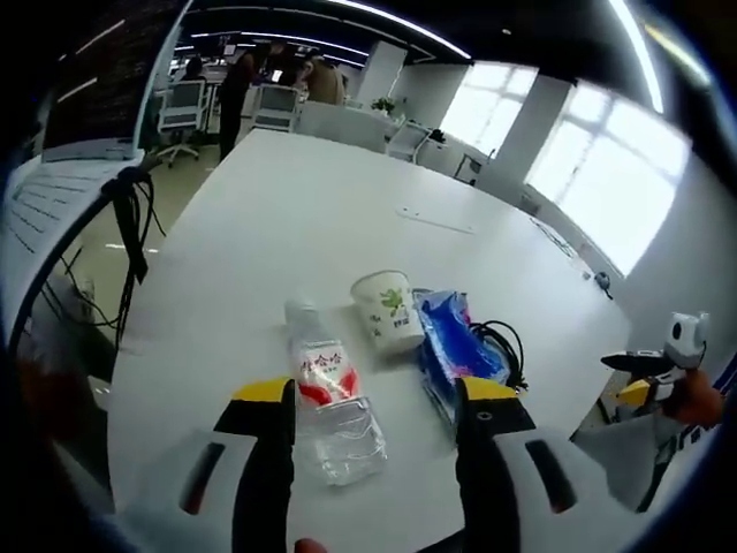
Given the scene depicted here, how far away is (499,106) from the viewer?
274.9cm

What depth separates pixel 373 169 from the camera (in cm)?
77.7

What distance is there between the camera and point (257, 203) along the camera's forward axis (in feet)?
1.312

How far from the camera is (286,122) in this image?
204.6 cm

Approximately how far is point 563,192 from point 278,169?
2.906 meters

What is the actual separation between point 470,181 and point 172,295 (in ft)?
11.248

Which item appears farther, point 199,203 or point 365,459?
point 199,203

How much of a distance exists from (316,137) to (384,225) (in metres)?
0.784

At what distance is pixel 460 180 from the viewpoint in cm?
314.5

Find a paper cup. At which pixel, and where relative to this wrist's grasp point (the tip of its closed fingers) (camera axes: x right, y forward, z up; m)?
(388, 309), offset (0.016, 0.124, 0.015)

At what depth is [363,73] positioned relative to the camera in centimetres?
432.8

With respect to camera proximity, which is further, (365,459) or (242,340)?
(242,340)

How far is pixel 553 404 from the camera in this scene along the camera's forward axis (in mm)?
284

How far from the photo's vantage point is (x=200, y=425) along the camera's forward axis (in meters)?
0.137

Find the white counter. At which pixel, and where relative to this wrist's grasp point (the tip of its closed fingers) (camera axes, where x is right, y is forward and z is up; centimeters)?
[288,219], offset (-14.9, 27.1, 14.6)

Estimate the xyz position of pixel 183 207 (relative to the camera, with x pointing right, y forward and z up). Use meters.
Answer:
(-1.515, 1.416, 0.524)

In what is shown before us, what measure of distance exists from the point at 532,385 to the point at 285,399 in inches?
15.29

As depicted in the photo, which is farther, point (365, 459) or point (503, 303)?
point (503, 303)

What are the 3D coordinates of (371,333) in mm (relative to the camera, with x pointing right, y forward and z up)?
(-5, 253, -62)
